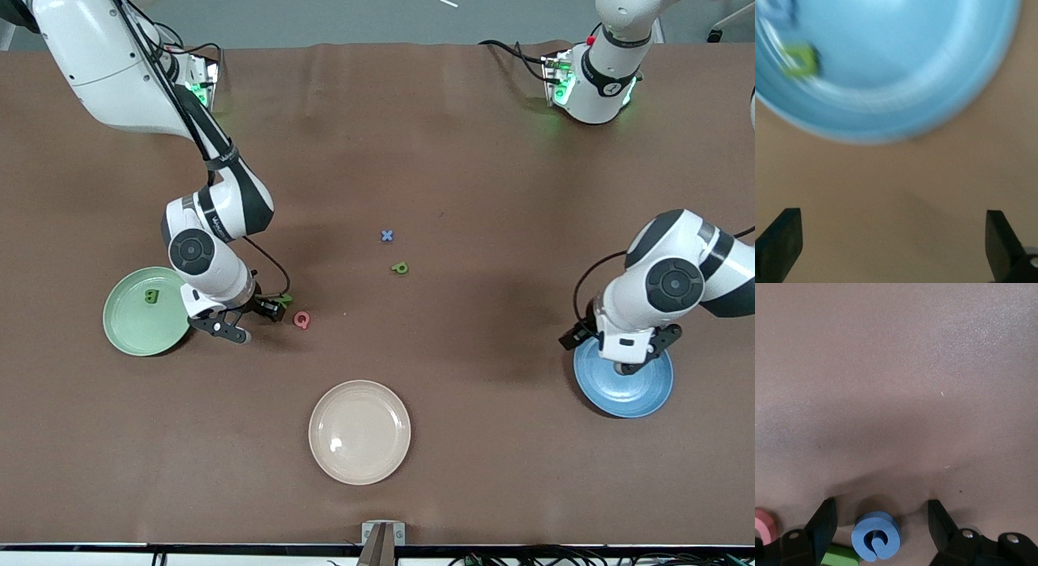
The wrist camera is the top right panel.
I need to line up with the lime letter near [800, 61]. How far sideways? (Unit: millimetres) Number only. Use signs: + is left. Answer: +69
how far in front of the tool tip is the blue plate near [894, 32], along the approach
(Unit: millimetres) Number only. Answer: 60
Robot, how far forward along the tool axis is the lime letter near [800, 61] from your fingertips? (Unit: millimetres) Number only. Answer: 64
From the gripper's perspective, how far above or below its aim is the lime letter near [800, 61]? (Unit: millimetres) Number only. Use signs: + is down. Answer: -90
